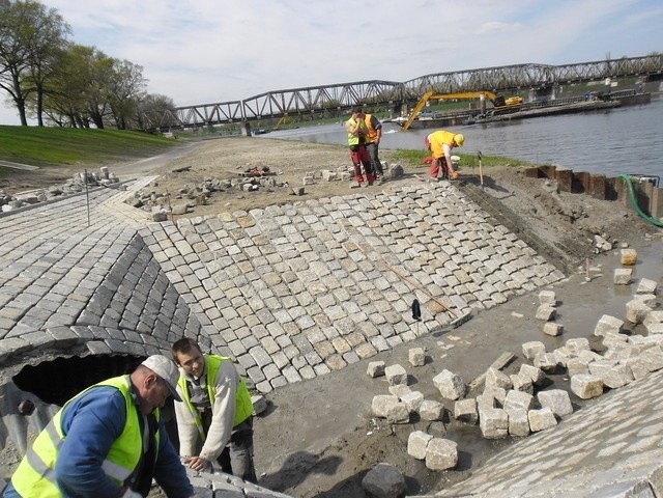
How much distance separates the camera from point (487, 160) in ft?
60.2

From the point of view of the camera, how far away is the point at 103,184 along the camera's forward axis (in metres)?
16.9

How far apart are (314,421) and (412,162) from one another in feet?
44.3

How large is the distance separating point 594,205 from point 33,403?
1575cm

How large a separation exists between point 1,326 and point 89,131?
46789 mm

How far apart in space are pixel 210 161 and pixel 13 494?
25.7 meters

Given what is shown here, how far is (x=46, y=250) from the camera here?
7.94m

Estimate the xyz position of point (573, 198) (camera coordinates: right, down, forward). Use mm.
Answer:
(7965, -1654, 15047)

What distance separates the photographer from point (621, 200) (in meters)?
15.4

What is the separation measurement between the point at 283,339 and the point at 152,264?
9.59ft

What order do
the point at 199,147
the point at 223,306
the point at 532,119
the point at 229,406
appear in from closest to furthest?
the point at 229,406, the point at 223,306, the point at 199,147, the point at 532,119

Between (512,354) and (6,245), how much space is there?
907 cm

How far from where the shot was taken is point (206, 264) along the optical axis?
9.10m

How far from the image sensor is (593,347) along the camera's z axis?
7863mm

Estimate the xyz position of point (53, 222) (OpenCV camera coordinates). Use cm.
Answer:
(-636, -60, 1045)

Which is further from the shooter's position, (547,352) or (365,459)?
(547,352)

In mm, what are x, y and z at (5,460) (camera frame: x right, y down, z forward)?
(-3089, 1999, 4332)

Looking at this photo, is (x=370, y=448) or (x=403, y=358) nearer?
(x=370, y=448)

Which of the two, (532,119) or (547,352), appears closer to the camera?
(547,352)

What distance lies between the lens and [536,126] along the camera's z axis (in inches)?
2136

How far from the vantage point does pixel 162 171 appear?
21.8 m

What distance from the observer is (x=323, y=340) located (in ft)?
27.1

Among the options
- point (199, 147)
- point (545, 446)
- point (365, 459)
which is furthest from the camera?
point (199, 147)
